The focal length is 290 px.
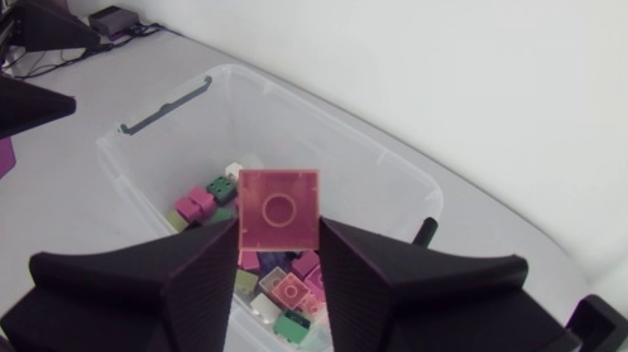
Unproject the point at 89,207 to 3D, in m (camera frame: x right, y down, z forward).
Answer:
(-0.347, 0.059, 0.348)

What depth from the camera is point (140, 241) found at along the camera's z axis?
337 mm

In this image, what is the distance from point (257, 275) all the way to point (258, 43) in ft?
1.607

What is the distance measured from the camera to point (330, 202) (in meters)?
0.333

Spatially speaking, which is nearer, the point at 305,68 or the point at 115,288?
the point at 115,288

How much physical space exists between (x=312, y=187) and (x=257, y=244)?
0.029 m

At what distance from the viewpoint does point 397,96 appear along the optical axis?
1.594 ft

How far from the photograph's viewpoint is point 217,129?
13.73 inches

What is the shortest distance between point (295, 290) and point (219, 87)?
246mm

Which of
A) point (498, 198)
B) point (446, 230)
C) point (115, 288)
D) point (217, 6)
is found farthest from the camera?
point (217, 6)

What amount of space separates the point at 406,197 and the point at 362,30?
0.319m

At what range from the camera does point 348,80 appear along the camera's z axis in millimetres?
522

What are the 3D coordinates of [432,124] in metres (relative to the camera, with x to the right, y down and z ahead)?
(0.215, -0.088, 0.481)

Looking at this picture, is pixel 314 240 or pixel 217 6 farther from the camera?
pixel 217 6

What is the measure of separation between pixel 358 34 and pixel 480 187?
0.366 m

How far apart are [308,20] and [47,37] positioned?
1.449ft

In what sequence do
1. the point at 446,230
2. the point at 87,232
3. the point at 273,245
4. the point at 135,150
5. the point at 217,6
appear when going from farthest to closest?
the point at 217,6 > the point at 446,230 > the point at 87,232 > the point at 135,150 > the point at 273,245

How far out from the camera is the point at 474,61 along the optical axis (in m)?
0.364

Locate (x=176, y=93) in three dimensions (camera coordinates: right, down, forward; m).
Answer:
(-0.151, -0.089, 0.282)

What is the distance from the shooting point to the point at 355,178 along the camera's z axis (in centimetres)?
28.7

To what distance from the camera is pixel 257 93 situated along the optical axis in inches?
11.95

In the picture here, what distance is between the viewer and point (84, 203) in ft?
1.144
